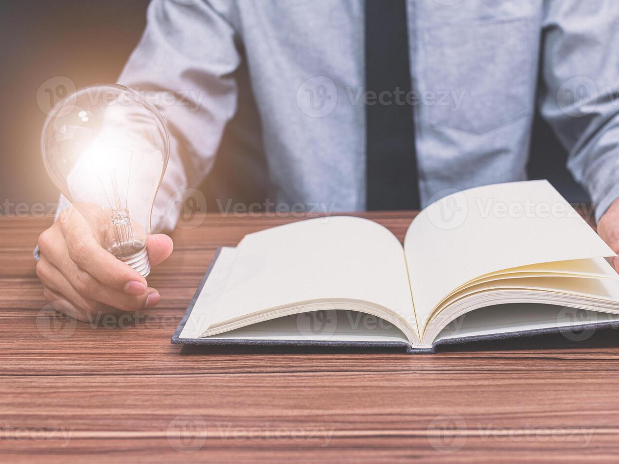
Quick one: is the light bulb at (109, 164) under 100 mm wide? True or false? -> true
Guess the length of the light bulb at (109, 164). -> 126 mm
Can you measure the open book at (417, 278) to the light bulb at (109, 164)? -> 217 mm
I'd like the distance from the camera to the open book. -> 434 mm
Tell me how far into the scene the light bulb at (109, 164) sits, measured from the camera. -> 466 mm
